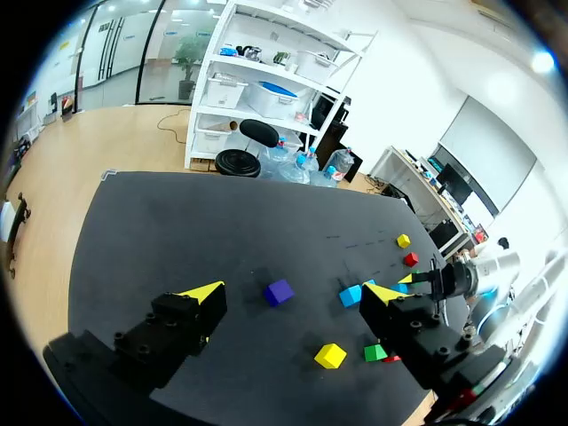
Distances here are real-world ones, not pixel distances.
Straight-line distance, the spot at pixel (264,73) to the spot at pixel (393,177): 112.3 inches.
The depth of the spot at pixel (304,253) is 14.3 inches.
The spot at pixel (344,265) sits 15.1 inches from the camera.
